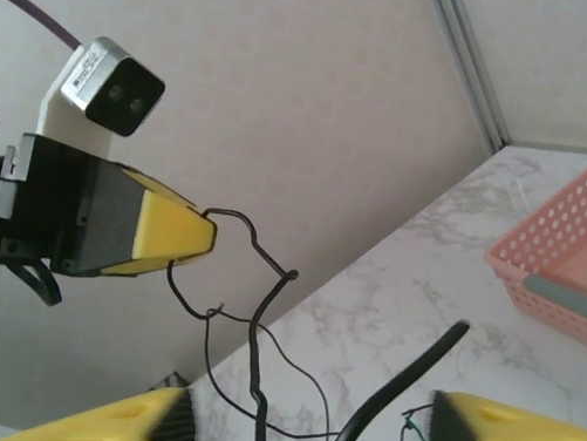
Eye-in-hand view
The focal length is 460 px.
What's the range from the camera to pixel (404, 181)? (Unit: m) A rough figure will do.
0.84 m from the camera.
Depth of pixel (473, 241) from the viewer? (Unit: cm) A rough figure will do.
65 cm, roughly.
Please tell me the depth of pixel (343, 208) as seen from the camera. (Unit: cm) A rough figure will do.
Roughly 81 cm.
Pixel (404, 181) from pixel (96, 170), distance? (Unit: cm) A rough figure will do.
Just about 67 cm.
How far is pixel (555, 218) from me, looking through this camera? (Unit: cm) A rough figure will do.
Around 50 cm.
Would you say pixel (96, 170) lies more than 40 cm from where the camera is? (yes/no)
no
